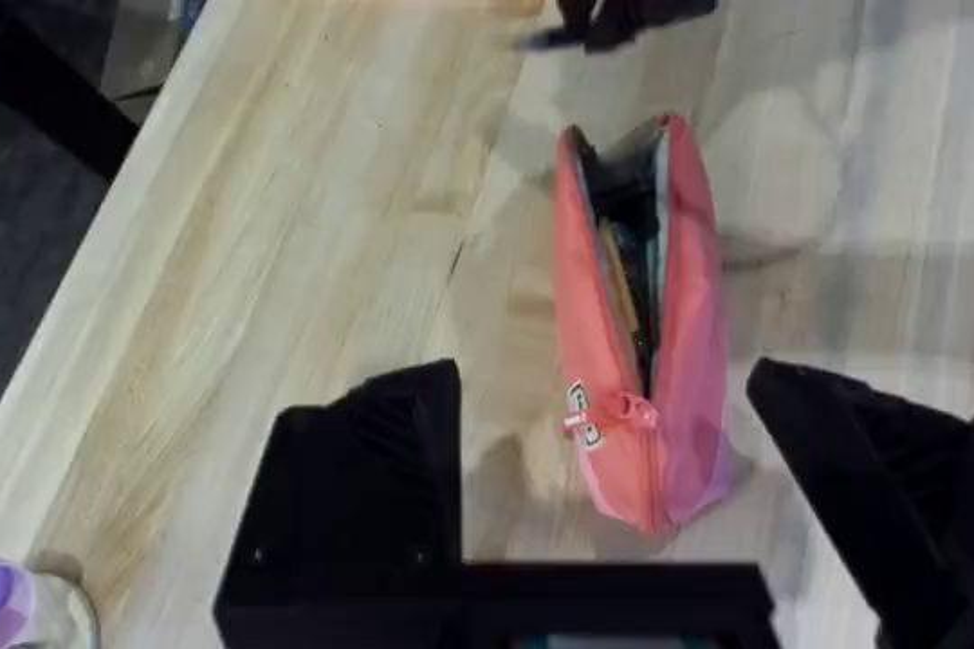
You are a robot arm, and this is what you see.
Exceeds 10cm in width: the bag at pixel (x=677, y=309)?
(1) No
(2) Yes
1
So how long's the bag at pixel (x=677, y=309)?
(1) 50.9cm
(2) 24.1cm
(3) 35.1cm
2
